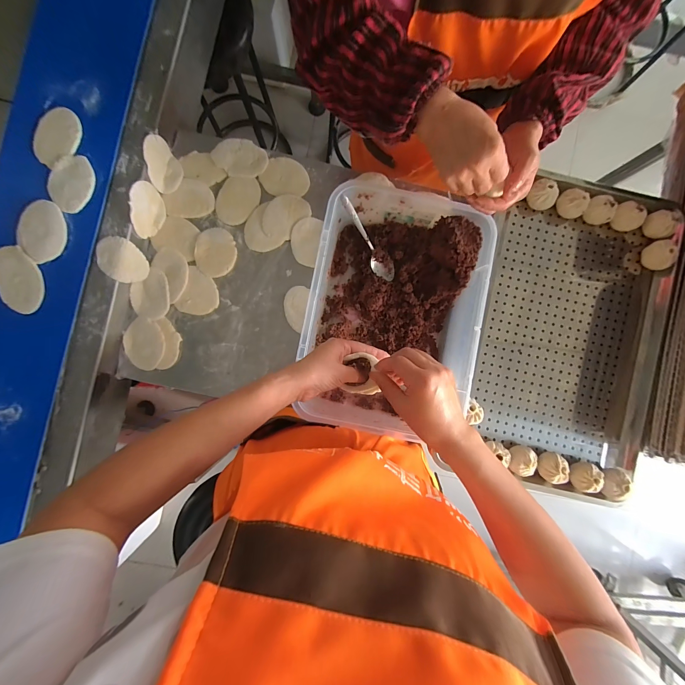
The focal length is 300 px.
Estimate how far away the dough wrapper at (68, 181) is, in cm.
51.0
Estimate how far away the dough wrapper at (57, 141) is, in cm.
51.3
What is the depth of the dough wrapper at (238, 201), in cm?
58.2
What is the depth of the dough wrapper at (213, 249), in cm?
57.4
